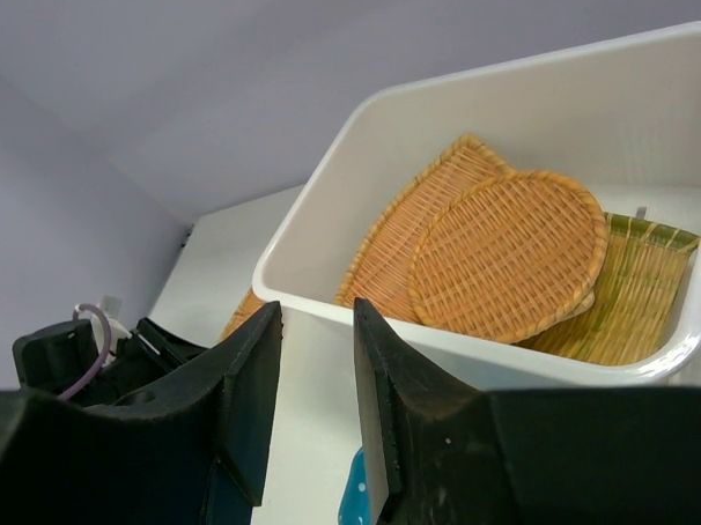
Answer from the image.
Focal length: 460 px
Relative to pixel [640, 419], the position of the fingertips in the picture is higher.
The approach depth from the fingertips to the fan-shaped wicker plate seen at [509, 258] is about 17 centimetres.
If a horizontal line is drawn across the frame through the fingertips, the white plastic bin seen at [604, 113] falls above it.
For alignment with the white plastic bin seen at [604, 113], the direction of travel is right.
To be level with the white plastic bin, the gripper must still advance 26 centimetres.
